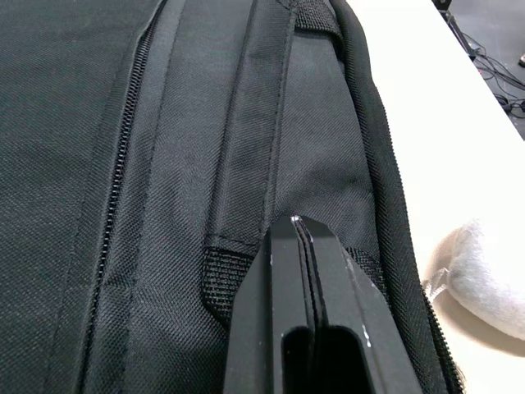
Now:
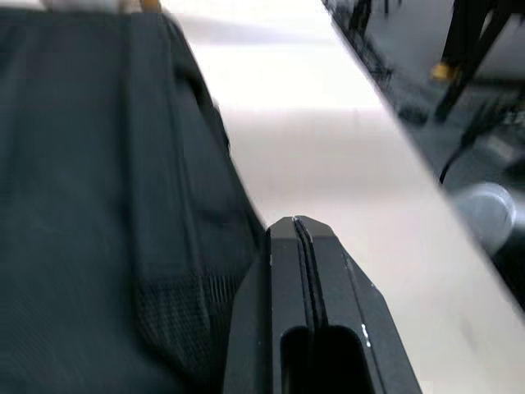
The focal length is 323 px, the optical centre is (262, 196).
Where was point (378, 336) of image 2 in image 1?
on the gripper
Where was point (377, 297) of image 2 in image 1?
on the gripper
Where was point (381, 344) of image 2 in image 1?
on the gripper
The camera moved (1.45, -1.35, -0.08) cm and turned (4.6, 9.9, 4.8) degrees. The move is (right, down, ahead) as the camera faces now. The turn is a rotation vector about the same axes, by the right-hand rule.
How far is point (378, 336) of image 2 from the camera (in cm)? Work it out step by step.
In image 1: it moves with the camera, so can't triangulate
Depth by eye ≈ 5.8 cm
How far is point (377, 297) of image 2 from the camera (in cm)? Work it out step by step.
In image 1: it moves with the camera, so can't triangulate
Depth by eye ≈ 6.4 cm
